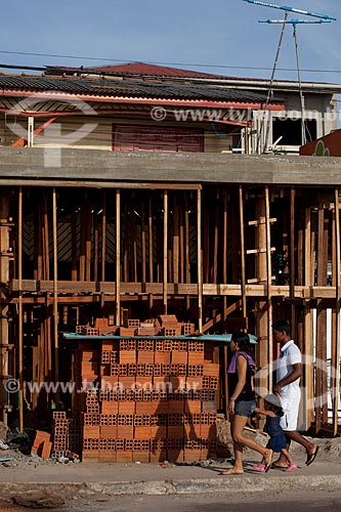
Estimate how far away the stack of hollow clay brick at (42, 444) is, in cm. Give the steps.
Opposite edges: (46, 432), (39, 457)
Real span ≈ 35.0 cm
Span in pixels = √((46 − 39)² + (457 − 432)²) = 26 px
Focal length ≈ 930 px
Distance from the camera = focal length × real span ÷ span in pixels = 930 × 35.0 ÷ 26 = 1251.9 cm
